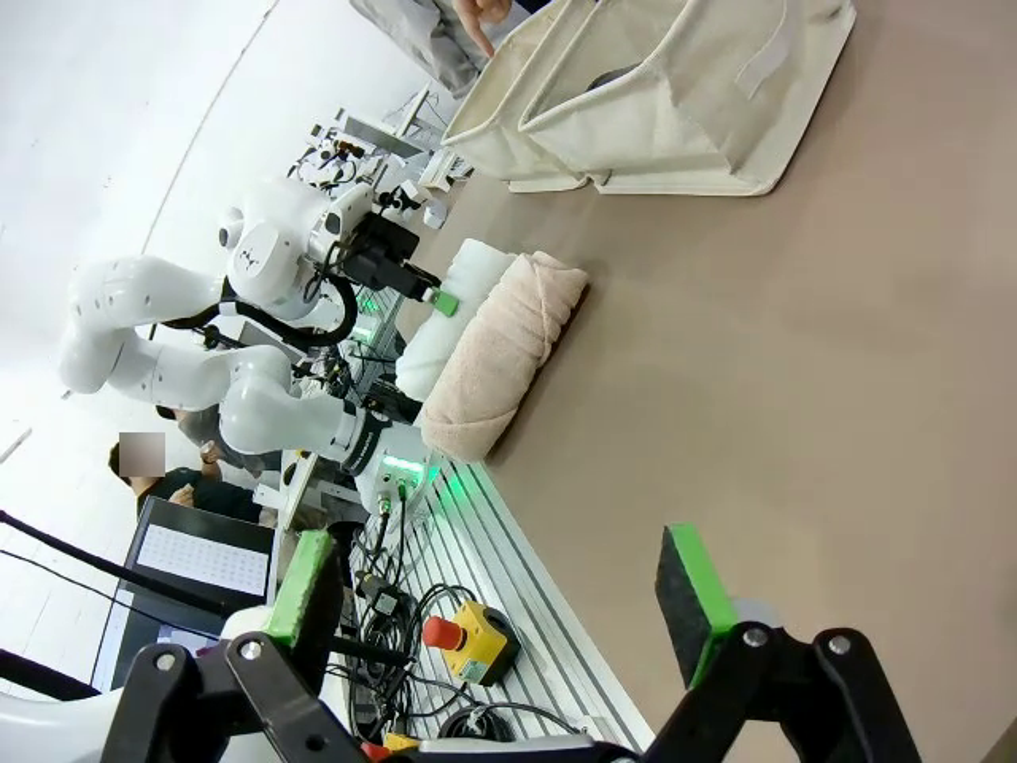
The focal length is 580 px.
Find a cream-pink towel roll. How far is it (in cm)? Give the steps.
Position in the image: (506, 342)
Edges: (446, 451), (554, 258)
Size in the image = √((554 - 446)² + (451 - 258)²) = 221 px
True size ≈ 21.2 cm
Depth = focal length · true size / size in the image = 580 · 21.2 / 221 = 55.6 cm
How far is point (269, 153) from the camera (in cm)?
459.4
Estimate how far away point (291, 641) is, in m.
0.096
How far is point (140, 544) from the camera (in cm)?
107.1
